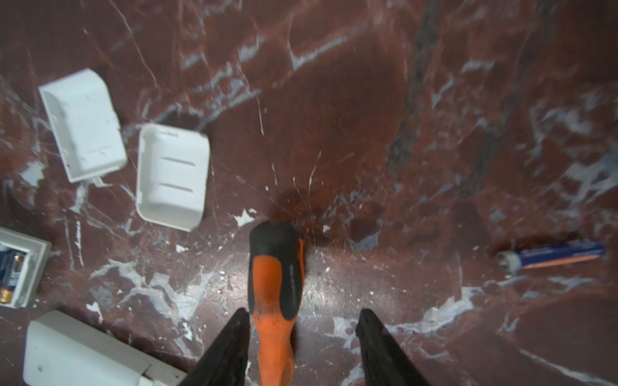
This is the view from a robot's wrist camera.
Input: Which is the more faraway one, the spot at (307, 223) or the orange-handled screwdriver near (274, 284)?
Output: spot at (307, 223)
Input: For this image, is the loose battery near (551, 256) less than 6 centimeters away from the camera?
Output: nope
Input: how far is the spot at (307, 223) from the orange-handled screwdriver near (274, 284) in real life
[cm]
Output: 3.9
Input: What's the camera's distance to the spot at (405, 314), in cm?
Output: 13.3
